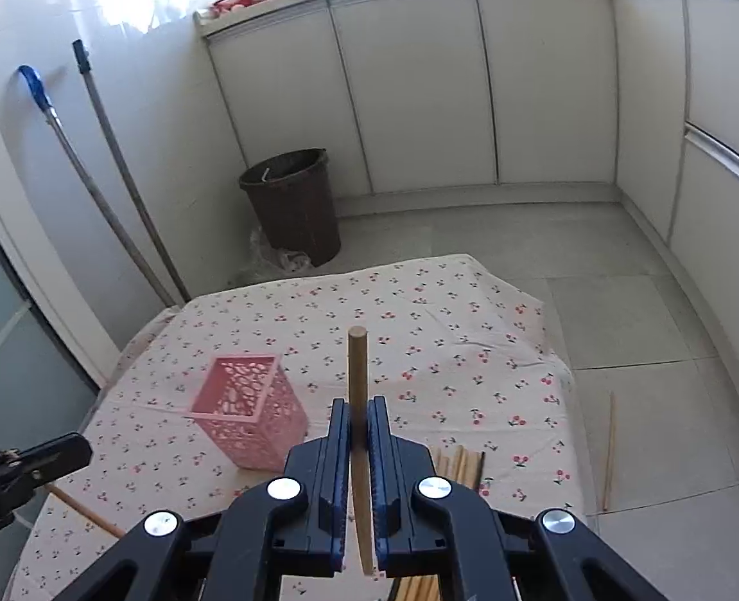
- Tell me how far into the scene pixel (375, 123) sits, measured from the camera.
- ~1099mm.
- Tell me how far into the scene pixel (168, 114) sits, measured from the camera.
- ~852mm.
- Tell me how far into the scene pixel (208, 284) sits, measured from the camera.
- ~1028mm.
- Tell me how far into the scene pixel (284, 423) sits, measured from the camera.
- ~351mm.
- Tell me how far into the scene pixel (522, 571) sits, measured from the camera.
- ~61mm.
- Tell me how far into the scene pixel (248, 311) sits, measured from the camera.
- ~579mm.
- What's the depth of pixel (685, 299) in this frame?
- ~749mm.
- If you measured straight from pixel (168, 114) to pixel (375, 123) with a ruler, what would you get?
- ~591mm.
